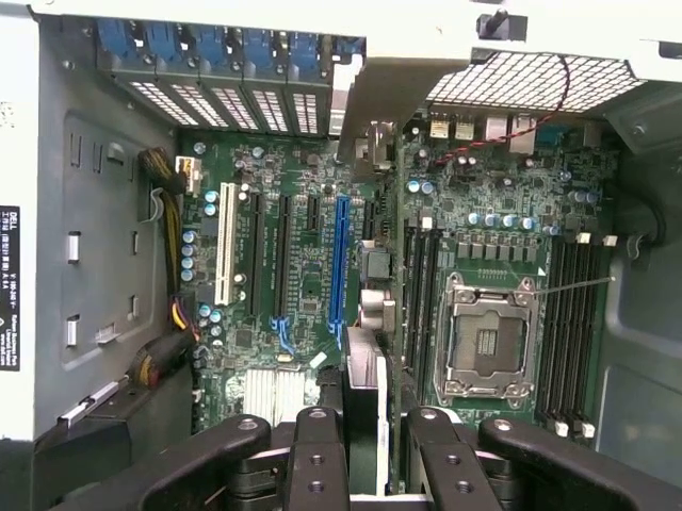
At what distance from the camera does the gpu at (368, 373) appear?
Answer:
The depth at the gpu at (368, 373) is 12.3 cm.
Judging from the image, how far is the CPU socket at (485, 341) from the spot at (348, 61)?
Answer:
distance from the CPU socket at (485, 341) to the spot at (348, 61) is roughly 22.2 cm
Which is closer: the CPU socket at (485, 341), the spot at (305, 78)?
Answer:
Of the CPU socket at (485, 341) and the spot at (305, 78), the shallower in depth is the spot at (305, 78).
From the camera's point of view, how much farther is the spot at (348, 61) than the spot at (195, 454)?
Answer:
Along the optical axis, the spot at (348, 61) lies beyond the spot at (195, 454) by 10.4 cm.
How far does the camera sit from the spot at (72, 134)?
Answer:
The distance from the camera to the spot at (72, 134) is 17.9 cm.
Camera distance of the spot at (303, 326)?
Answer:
In this image, the depth of the spot at (303, 326) is roughly 31.1 cm.
